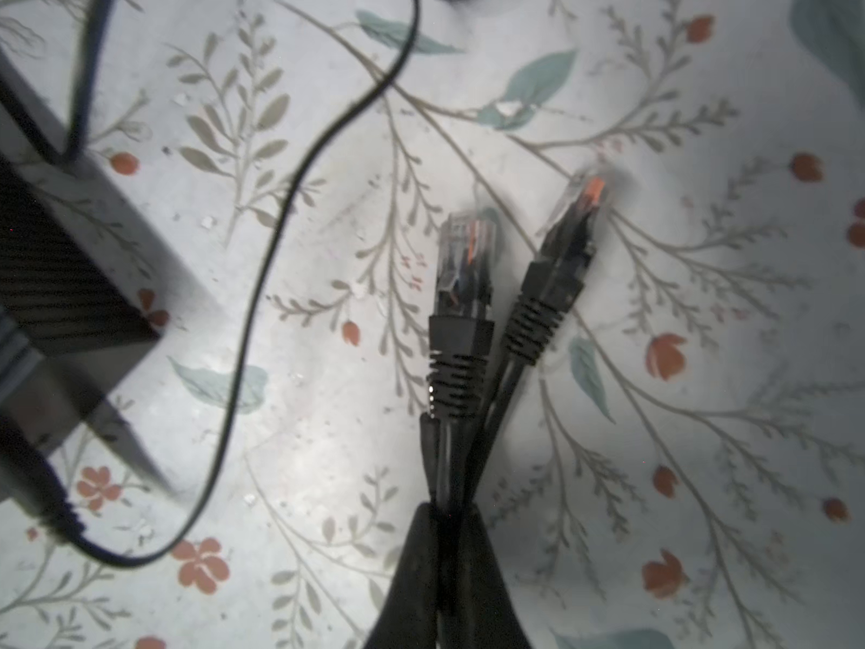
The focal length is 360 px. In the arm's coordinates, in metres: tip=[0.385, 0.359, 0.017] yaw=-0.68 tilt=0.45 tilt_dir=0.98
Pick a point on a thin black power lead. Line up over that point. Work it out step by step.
Thin black power lead: pixel (258, 291)
Where the gripper would land: (446, 511)
Error right in the image ≈ -0.052 m
Error up in the image ≈ 0.057 m
Image right, in the arm's axes = (cos(yaw), sin(yaw)) = (cos(-0.68), sin(-0.68)) = (0.778, -0.629)
Image up, in the arm's axes = (-sin(yaw), cos(yaw)) = (0.629, 0.778)
Move = error right × image right + error up × image up = -0.052 × (0.778, -0.629) + 0.057 × (0.629, 0.778) = (-0.005, 0.077) m
Goal = tip + move = (0.385, 0.359) + (-0.005, 0.077) = (0.380, 0.436) m
Length of the move = √((-0.005)² + 0.077²) = 0.077 m
Lined up already (within 0.02 m)? 0.077 ≥ 0.02, so no
